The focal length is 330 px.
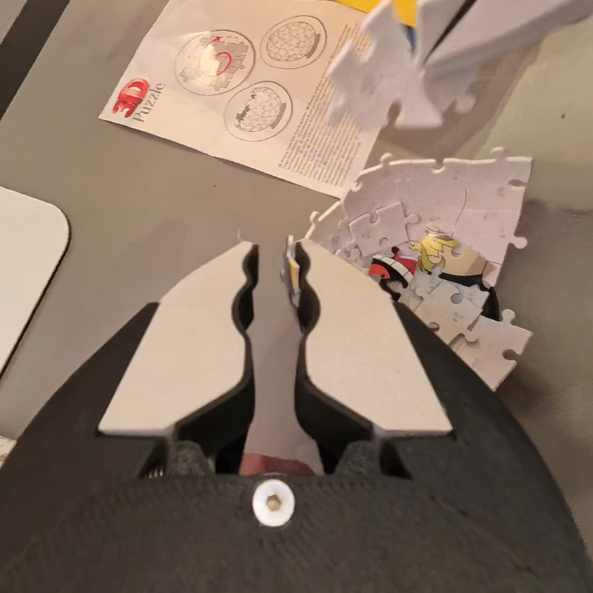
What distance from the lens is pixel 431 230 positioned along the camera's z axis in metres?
0.185

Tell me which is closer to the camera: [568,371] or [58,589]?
[58,589]

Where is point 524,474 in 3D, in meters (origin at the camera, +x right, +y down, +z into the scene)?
(0.038, 0.029, 0.061)

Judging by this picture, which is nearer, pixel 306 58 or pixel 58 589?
pixel 58 589

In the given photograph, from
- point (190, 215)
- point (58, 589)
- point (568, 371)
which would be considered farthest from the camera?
point (190, 215)

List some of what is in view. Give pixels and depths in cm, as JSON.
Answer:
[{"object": "broken-open puzzle ball shell", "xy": [438, 240], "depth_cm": 18.4}, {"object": "printed white instruction sheet", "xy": [244, 81], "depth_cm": 24.0}]

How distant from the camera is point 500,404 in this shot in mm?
71

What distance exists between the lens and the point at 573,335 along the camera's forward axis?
193mm

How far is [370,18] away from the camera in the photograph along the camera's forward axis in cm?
8.1

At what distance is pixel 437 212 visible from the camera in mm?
179

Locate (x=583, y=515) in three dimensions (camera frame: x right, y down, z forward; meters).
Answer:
(0.137, 0.104, 0.179)

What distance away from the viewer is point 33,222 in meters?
0.231

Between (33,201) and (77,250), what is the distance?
5.7 cm

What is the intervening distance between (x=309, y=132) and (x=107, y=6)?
0.230 m

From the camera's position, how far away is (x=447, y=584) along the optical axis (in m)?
0.046

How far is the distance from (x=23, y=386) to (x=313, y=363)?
0.765ft

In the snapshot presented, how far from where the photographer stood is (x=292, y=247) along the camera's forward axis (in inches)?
5.32

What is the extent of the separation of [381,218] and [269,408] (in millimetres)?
126
